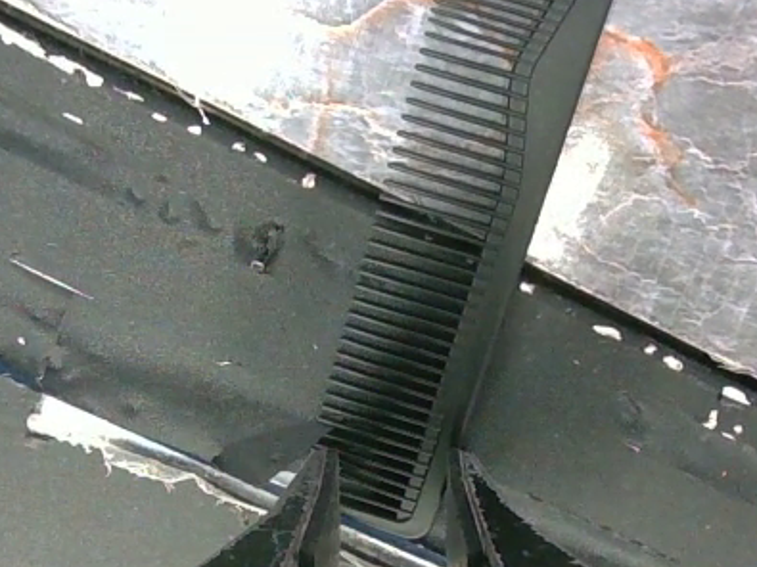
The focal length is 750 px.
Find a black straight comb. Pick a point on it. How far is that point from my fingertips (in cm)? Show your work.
Where the fingertips would meet: pixel (396, 468), depth: about 14.9 cm
Black straight comb: pixel (501, 73), depth: about 12.7 cm
Ahead = object depth - fingertip depth = 12.7 - 14.9 = -2.2 cm
Right of the fingertips: about 1.8 cm
Down from the fingertips: about -7.0 cm
Straight-line distance = sqrt(ahead^2 + right^2 + down^2) = sqrt((-2.2)^2 + 1.8^2 + (-7.0)^2) = 7.6 cm
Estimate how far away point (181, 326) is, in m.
0.14
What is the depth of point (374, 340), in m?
0.14
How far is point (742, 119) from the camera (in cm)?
12.9
